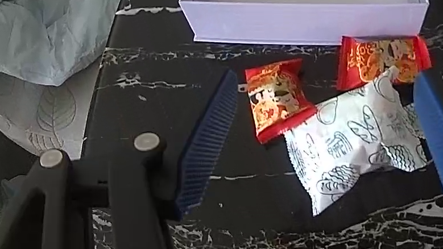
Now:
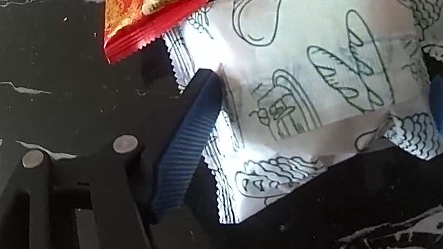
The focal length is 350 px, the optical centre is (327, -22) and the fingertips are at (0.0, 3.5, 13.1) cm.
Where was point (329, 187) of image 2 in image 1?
[363, 186]
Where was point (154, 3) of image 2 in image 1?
[286, 113]
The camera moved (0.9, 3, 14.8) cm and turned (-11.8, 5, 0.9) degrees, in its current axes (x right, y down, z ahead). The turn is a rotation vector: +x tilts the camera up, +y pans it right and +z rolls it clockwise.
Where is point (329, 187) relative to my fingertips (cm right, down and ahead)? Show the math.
In image 1: (363, 186)
Lens distortion: too large to triangulate
Depth by eye ~ 11.8 cm
Right of the camera ~ 0.1 cm
Down from the camera ~ 8.1 cm
Offset = (right, down, depth) - fingertips = (0.1, 8.1, 11.8) - (0.0, 3.5, 13.1) = (0.1, 4.6, -1.3) cm
Between the fingers? no
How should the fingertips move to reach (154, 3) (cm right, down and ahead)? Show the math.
In image 1: (286, 113)
Lens distortion: too large to triangulate
Depth by eye ~ 12.4 cm
Right of the camera ~ -6.7 cm
Down from the camera ~ 1.0 cm
Offset = (right, down, depth) - fingertips = (-6.7, 1.0, 12.4) - (0.0, 3.5, 13.1) = (-6.7, -2.5, -0.7) cm
Between the fingers? no
